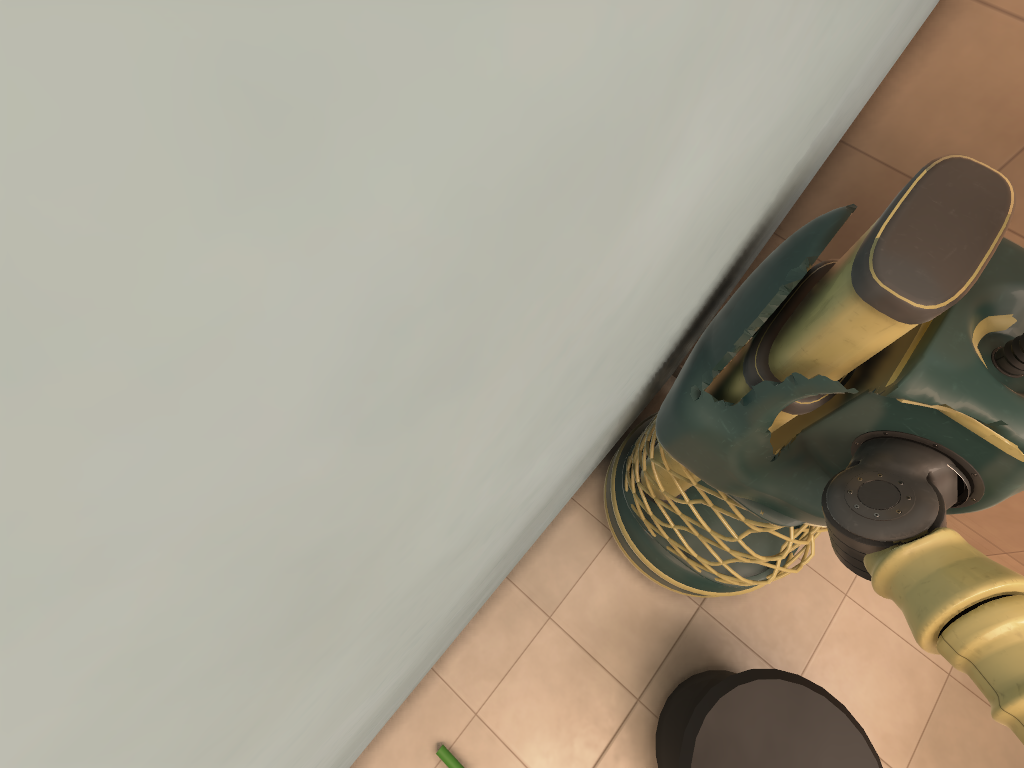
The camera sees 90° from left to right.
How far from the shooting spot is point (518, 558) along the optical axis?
4.655 feet

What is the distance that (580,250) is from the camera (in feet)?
0.604

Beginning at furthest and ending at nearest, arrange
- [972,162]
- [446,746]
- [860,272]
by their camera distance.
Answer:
[446,746]
[972,162]
[860,272]

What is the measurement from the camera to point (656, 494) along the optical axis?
1.401 m

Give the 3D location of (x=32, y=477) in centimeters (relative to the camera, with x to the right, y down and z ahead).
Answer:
(-6.3, 1.2, 6.8)

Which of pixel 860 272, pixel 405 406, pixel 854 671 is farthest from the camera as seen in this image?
pixel 854 671

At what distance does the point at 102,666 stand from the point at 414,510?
0.128 meters

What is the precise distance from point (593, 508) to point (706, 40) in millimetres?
1593

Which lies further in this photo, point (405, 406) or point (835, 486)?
point (835, 486)

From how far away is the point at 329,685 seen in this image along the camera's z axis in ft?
1.119

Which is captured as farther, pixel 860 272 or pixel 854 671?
pixel 854 671

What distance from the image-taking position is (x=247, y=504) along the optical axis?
114mm

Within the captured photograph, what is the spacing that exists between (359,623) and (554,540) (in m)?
1.382

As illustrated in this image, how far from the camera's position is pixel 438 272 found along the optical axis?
0.381ft

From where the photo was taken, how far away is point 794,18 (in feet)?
0.695

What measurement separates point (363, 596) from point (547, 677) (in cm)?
141.2

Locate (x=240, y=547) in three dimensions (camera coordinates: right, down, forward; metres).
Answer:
(-0.066, 0.040, 0.124)

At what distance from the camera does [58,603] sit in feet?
0.284

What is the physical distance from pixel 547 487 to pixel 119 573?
631 millimetres

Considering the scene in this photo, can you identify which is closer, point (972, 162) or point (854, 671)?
point (972, 162)

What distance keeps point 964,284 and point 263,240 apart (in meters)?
0.724

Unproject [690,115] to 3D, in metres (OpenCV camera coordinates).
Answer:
(0.064, -0.097, 0.186)

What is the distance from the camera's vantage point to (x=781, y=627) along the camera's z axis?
4.984 feet
